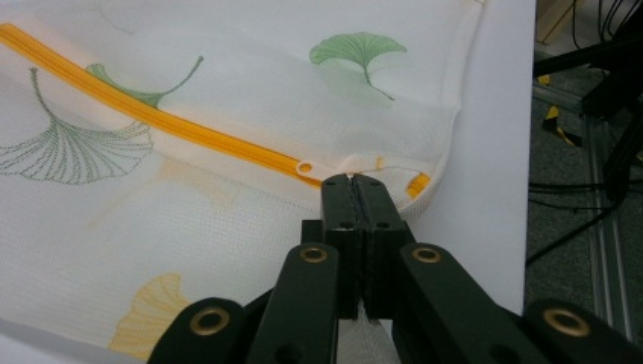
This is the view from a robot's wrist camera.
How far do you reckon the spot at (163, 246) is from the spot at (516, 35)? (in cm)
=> 24.4 centimeters
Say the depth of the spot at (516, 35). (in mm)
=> 218 millimeters
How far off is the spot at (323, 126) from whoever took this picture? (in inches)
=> 6.5 inches
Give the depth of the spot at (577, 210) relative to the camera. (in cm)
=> 92.3 centimeters
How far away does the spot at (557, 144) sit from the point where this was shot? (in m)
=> 1.045 meters
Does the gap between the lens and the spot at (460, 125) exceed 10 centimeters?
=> yes
